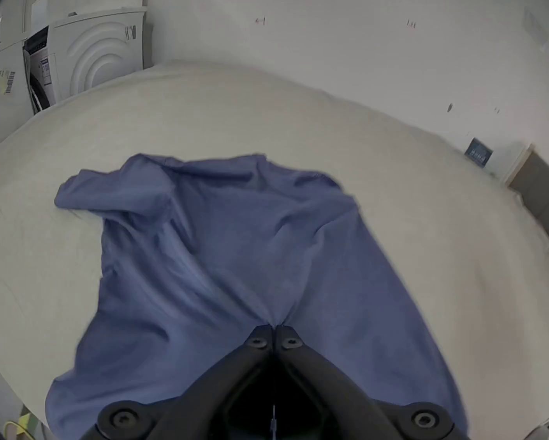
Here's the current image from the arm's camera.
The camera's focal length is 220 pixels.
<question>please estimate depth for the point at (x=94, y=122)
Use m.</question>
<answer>The point at (x=94, y=122) sits about 0.359 m away.</answer>
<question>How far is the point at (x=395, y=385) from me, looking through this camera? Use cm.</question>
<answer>Looks like 15.1 cm.</answer>
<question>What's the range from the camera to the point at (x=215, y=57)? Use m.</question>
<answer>0.900 m, roughly.</answer>
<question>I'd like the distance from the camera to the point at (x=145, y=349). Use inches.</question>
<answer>Around 5.4 in.</answer>
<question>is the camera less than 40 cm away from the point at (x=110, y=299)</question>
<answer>Yep.</answer>
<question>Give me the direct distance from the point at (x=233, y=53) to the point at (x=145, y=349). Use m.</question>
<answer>Straight line: 1.185 m.</answer>
